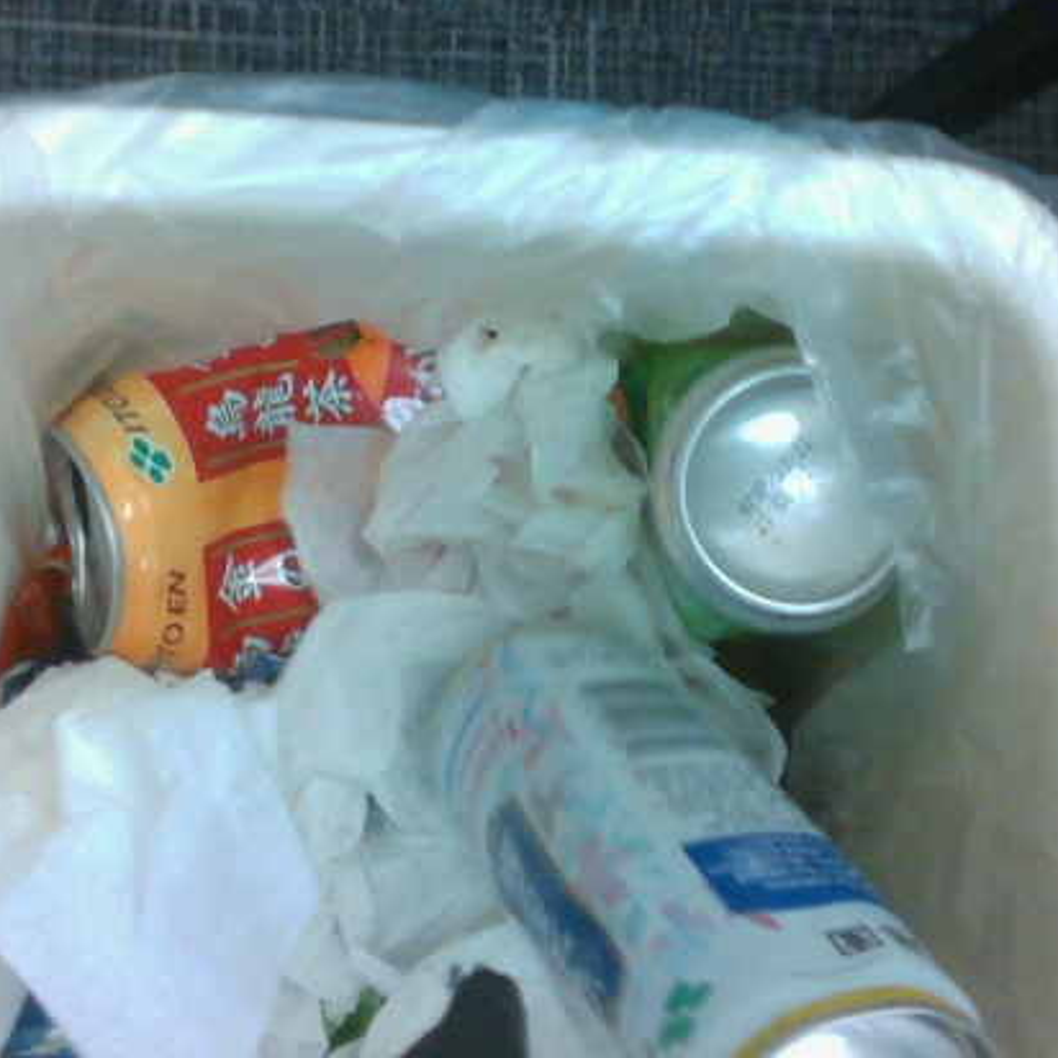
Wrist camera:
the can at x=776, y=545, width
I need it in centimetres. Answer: 4.1 cm.
